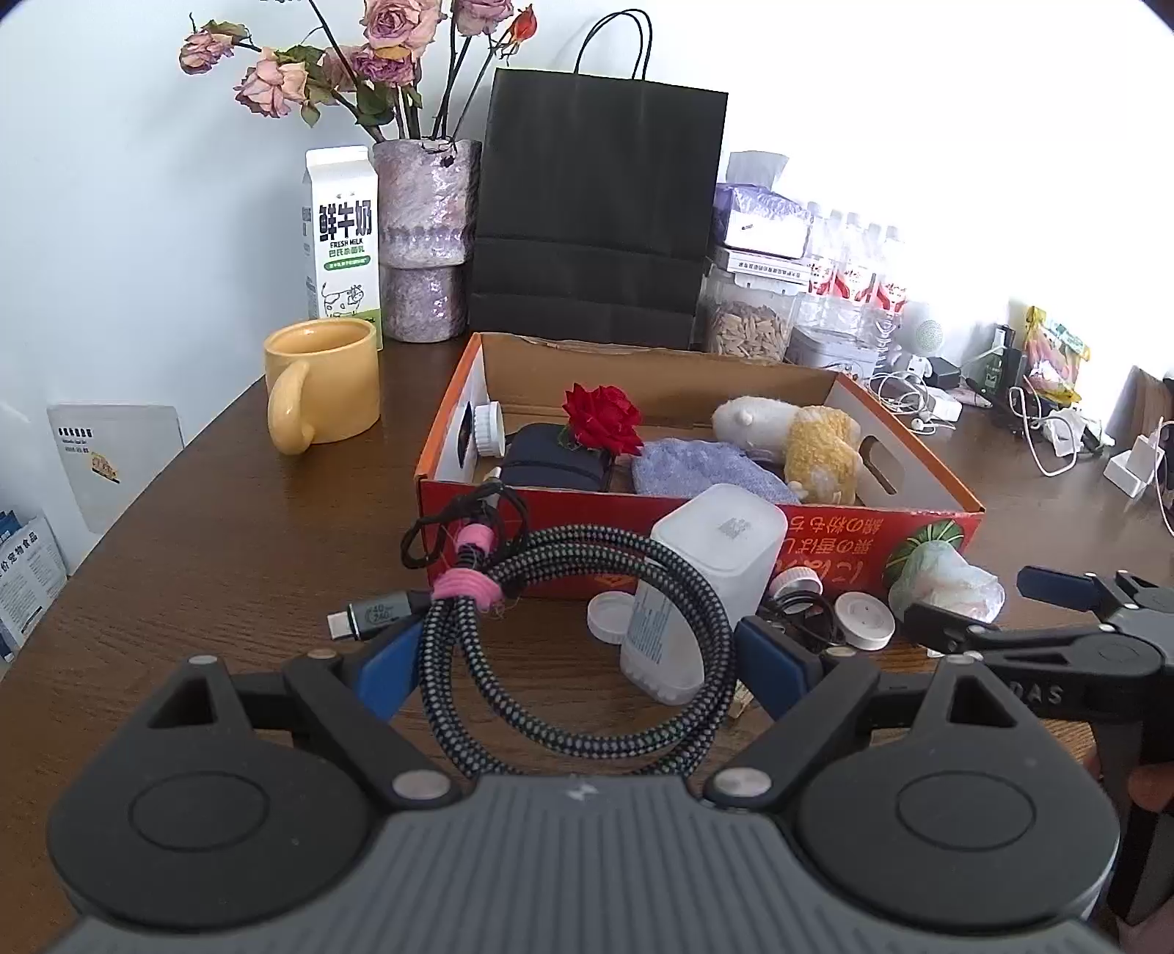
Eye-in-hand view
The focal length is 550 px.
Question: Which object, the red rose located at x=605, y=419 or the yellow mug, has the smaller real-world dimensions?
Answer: the red rose

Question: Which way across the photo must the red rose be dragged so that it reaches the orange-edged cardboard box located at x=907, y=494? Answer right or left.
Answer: right

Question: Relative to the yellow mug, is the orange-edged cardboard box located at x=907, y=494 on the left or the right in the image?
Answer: right

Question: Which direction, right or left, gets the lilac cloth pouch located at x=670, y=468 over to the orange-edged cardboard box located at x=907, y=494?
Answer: right

